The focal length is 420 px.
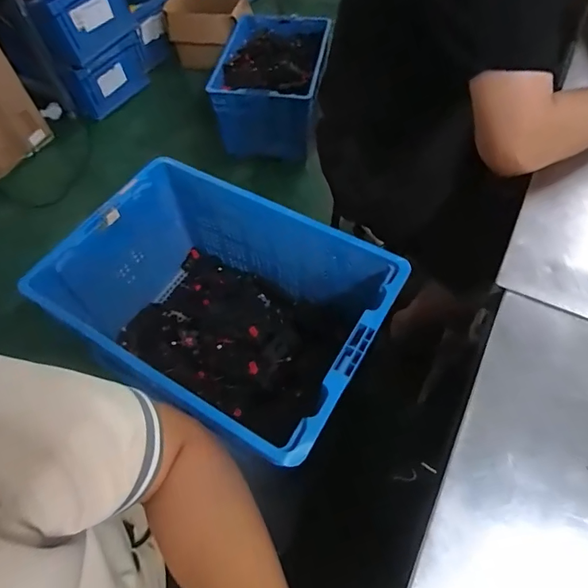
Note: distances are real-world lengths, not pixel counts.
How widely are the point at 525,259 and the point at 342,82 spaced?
0.50 m

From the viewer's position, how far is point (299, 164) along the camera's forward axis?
163.3 cm

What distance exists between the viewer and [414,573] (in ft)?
1.13

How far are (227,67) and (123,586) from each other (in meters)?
1.74

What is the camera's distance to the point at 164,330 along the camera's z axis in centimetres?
94.2

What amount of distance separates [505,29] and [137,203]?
756mm

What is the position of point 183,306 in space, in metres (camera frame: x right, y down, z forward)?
(-0.278, 0.030, 1.037)

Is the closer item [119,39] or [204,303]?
[204,303]

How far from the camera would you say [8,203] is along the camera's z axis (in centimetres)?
188.7

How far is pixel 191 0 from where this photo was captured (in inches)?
78.04

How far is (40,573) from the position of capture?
0.26 metres

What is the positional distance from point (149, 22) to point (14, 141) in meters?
0.86

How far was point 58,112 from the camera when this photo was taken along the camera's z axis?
2038 millimetres

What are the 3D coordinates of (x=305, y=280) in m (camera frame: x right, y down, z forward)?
(0.025, -0.030, 0.933)

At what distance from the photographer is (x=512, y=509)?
1.224 ft

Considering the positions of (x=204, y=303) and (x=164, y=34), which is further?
(x=164, y=34)

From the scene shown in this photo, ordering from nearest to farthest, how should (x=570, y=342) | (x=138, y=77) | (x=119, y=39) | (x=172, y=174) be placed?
(x=570, y=342) → (x=172, y=174) → (x=119, y=39) → (x=138, y=77)

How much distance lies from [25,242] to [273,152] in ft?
3.94

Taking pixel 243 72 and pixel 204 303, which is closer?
pixel 204 303

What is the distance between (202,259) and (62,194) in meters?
1.40

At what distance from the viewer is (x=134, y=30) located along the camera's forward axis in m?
1.86

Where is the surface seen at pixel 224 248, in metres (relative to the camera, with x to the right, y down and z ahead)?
(-0.166, -0.108, 0.987)

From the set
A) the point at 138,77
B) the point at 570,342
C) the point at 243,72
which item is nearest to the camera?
the point at 570,342
